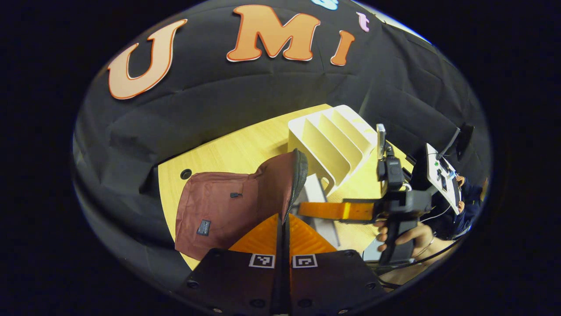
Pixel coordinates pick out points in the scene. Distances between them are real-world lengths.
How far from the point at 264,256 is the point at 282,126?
2.381 ft

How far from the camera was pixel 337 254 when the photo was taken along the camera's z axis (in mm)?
62

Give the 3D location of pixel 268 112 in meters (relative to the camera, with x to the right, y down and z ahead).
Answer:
(-0.062, -0.277, 0.686)

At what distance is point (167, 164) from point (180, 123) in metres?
0.254

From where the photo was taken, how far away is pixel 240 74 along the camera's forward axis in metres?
0.407

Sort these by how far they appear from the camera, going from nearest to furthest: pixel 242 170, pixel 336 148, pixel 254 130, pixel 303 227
pixel 303 227 → pixel 336 148 → pixel 242 170 → pixel 254 130

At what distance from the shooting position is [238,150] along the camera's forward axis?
0.607 metres

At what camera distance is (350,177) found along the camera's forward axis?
52.7 cm

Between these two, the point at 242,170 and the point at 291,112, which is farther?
the point at 291,112

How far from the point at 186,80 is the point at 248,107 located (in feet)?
1.037

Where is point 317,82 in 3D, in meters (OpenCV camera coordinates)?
(0.212, -0.496, 0.658)

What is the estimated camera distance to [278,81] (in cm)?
53.4

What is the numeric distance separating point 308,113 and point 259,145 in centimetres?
43.4

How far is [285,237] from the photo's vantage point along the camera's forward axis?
0.094 metres

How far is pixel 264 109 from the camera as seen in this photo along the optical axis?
0.652 m

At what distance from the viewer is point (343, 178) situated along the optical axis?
447mm

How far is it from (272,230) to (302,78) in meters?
0.714

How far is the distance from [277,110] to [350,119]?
0.384 meters

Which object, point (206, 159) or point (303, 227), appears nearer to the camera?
point (303, 227)

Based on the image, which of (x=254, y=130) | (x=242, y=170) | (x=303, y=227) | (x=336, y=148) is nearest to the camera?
(x=303, y=227)

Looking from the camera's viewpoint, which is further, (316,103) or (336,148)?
(316,103)

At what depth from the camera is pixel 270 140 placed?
0.659 m

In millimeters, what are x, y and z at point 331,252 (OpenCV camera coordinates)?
(32, 65, 64)
